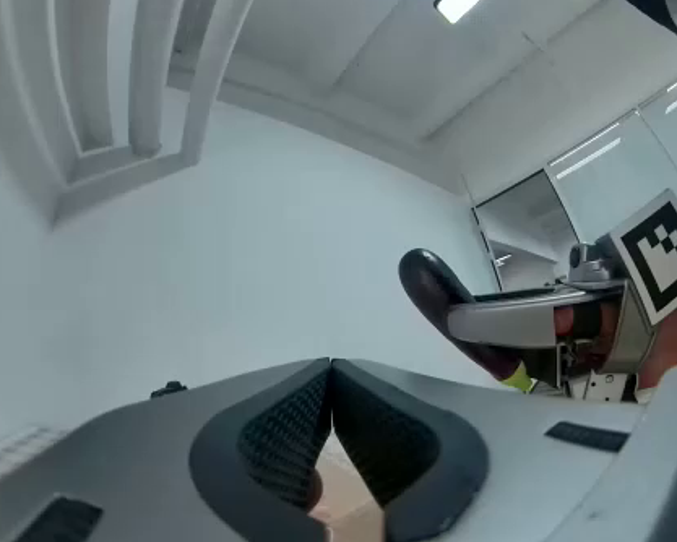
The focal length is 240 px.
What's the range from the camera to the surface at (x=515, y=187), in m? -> About 2.303 metres
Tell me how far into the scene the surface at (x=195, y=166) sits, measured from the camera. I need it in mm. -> About 988 millimetres
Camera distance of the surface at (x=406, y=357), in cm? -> About 136.9 centimetres
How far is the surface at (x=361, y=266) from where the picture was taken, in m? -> About 1.381 metres
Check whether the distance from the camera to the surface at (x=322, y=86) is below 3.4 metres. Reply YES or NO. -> YES
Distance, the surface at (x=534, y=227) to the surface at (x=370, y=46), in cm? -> About 256.1 centimetres
